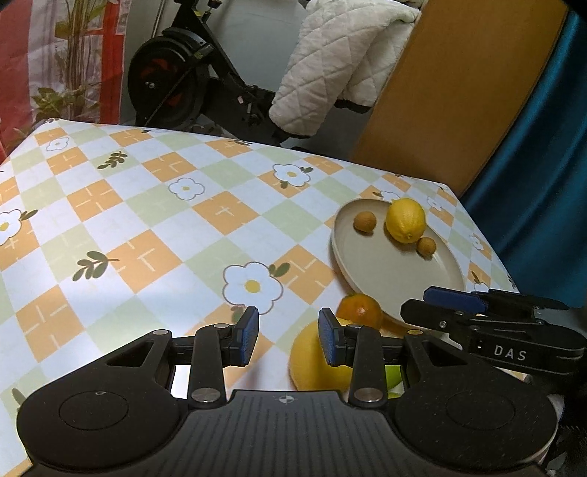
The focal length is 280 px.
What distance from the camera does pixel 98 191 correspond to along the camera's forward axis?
0.258 meters

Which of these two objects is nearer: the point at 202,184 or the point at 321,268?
the point at 321,268

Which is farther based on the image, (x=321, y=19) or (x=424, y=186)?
(x=321, y=19)

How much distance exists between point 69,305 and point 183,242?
0.127 metres

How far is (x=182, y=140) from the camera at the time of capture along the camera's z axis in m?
0.377

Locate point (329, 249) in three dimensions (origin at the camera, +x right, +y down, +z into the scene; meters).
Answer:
(0.042, 0.012, 0.315)

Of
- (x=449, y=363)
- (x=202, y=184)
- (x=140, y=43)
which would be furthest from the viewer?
(x=140, y=43)

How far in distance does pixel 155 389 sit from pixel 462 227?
1.848 feet

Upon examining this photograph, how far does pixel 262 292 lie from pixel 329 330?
137 millimetres

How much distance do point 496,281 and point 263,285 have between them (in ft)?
1.372

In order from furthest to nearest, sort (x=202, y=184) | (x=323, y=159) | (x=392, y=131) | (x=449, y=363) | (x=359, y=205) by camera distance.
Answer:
(x=392, y=131), (x=323, y=159), (x=359, y=205), (x=202, y=184), (x=449, y=363)

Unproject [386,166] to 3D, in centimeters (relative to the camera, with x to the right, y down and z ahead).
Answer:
(23.8, -18.6, 66.3)

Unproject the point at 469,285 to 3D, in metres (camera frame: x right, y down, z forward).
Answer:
(0.271, 0.069, 0.359)

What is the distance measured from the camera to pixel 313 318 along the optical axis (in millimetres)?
245

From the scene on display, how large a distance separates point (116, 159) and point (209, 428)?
36.9 centimetres

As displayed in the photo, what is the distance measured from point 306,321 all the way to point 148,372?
0.622 feet

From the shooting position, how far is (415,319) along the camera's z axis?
7.29 inches

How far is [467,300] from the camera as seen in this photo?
0.194 meters

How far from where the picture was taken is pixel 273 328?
22.6 cm

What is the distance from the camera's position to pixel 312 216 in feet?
1.133

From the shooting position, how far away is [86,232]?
0.219 meters

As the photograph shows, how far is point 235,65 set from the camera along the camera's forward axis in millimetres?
1145

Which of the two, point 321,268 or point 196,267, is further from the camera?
point 321,268
